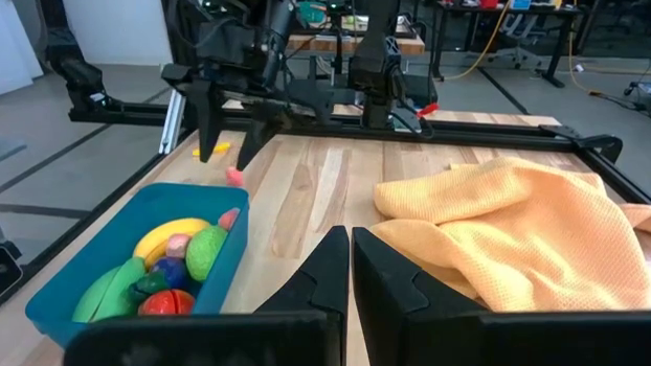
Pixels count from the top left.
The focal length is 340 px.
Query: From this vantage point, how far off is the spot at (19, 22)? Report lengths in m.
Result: 3.439m from the camera.
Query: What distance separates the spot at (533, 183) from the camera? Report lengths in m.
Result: It's 0.412m away.
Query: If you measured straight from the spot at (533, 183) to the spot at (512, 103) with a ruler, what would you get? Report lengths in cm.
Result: I'd say 331.0cm.
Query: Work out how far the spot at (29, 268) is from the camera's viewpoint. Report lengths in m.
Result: Around 0.356m.
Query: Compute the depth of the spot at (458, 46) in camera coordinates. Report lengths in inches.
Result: Depth: 172.8in.
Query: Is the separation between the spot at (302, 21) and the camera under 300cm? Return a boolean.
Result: True
